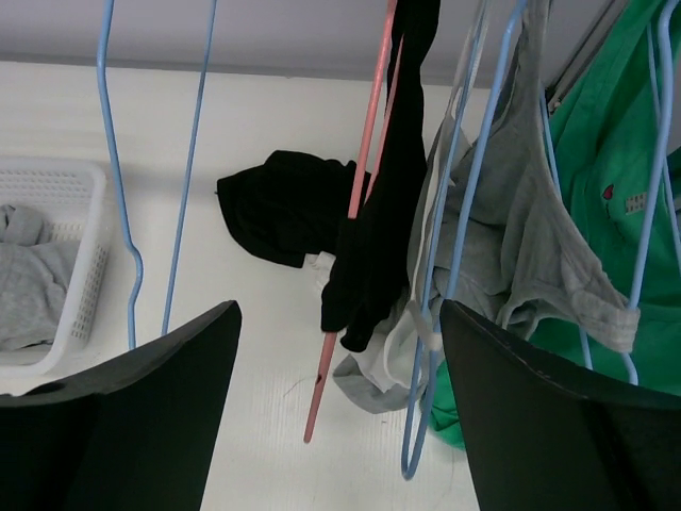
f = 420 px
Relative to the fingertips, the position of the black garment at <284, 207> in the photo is higher.
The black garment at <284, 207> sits 0.442 m from the gripper's fingertips.
